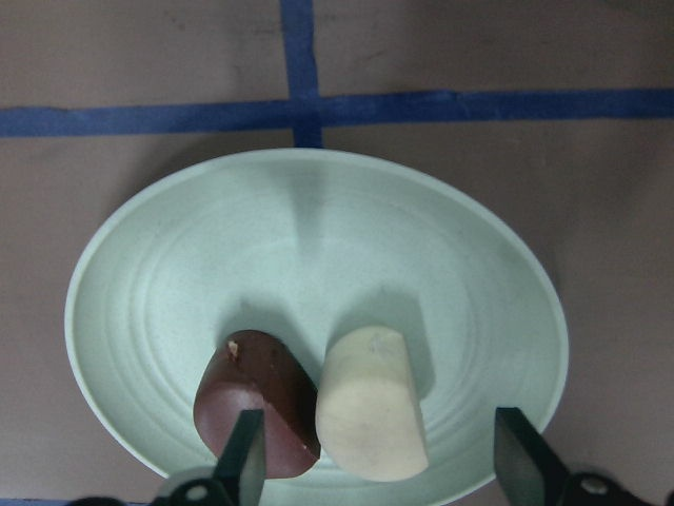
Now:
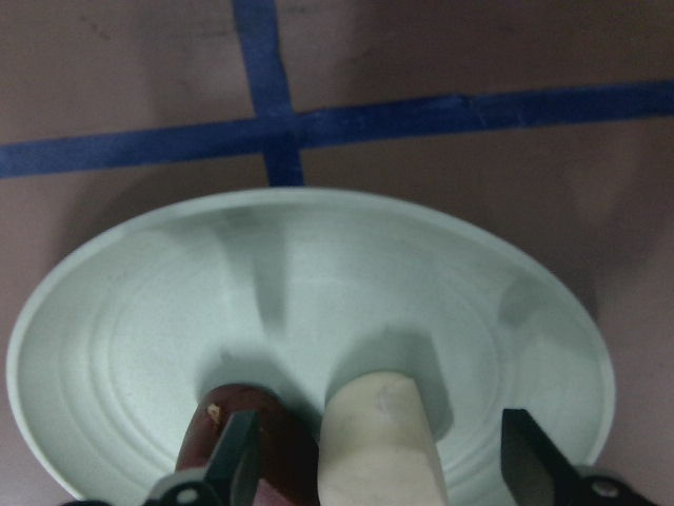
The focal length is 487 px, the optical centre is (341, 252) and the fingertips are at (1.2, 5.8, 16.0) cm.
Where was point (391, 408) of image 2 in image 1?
[381, 351]
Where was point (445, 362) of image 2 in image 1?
[430, 322]
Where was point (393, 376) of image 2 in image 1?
[385, 330]
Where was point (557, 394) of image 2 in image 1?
[523, 355]
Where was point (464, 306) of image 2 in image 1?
[448, 271]
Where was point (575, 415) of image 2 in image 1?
[536, 374]
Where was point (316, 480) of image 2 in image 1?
[313, 418]
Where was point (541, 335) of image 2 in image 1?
[512, 302]
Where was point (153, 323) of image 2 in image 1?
[187, 270]
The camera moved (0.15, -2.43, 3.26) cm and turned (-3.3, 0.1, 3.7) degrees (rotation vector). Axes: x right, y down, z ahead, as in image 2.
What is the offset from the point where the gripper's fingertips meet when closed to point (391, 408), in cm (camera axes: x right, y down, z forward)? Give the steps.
Same point in image 1: (381, 351)
Lens distortion: small
Corrected for the turn = (381, 351) rotated by (3.3, -0.1, -3.7) degrees = (385, 319)
Disparity in y = 319 - 408 = -89 px
Pixels from centre = 319 - 252 = 67 px
Depth = (focal length · move down - pixels from centre · move ahead) / disparity = (487 · (-2.43) - 67 · 3.26) / (-89) = (-1183.41 - 218.42) / (-89) = -1401.83 / (-89) = 15.8 cm
Right of the camera = (x - centre x) · depth / focal length = (391 - 341) · 15.8 / 487 = 1.6 cm
Down from the camera = (y - centre y) · depth / focal length = (408 - 252) · 15.8 / 487 = 5.1 cm
Offset = (right, down, depth) - fingertips = (1.6, 5.1, 15.8) - (1.2, 5.8, 16.0) = (0.4, -0.7, -0.2) cm
Between the fingers? yes
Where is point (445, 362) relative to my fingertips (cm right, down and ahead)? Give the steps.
Same point in image 1: (430, 322)
Lens distortion: small
Corrected for the turn = (430, 322) rotated by (3.3, -0.1, -3.7) degrees = (432, 288)
Disparity in y = 288 - 362 = -74 px
Pixels from centre = 288 - 252 = 36 px
Depth = (focal length · move down - pixels from centre · move ahead) / disparity = (487 · (-2.43) - 36 · 3.26) / (-74) = (-1183.41 - 117.36) / (-74) = -1300.77 / (-74) = 17.6 cm
Right of the camera = (x - centre x) · depth / focal length = (445 - 341) · 17.6 / 487 = 3.8 cm
Down from the camera = (y - centre y) · depth / focal length = (362 - 252) · 17.6 / 487 = 4.0 cm
Offset = (right, down, depth) - fingertips = (3.8, 4.0, 17.6) - (1.2, 5.8, 16.0) = (2.6, -1.8, 1.6) cm
Between the fingers? no
